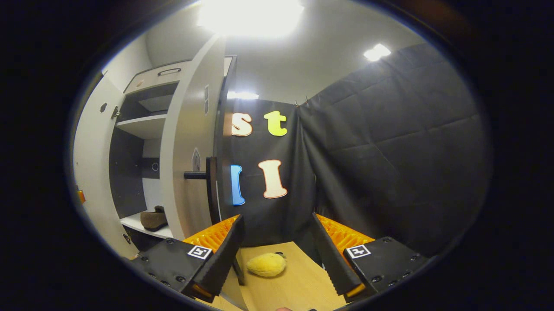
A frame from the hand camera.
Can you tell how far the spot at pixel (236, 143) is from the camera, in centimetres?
Approx. 102.9cm.
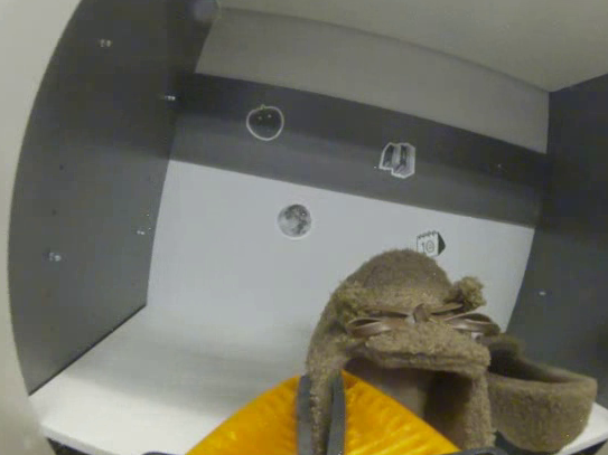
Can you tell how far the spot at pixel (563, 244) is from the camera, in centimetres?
Approx. 39.5cm.
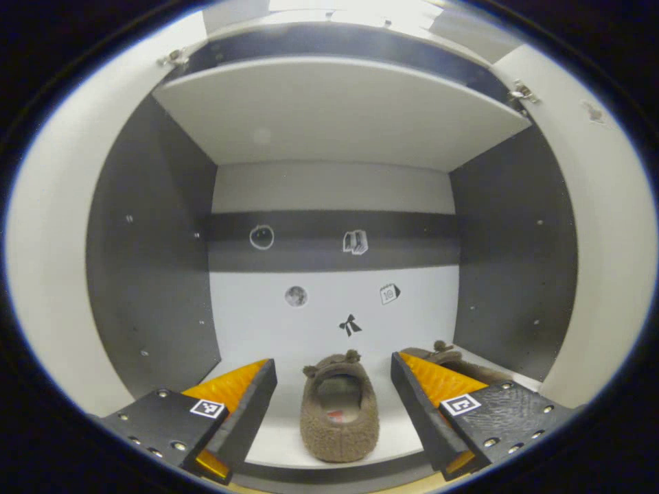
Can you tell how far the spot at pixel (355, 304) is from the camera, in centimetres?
Approx. 40.5cm.
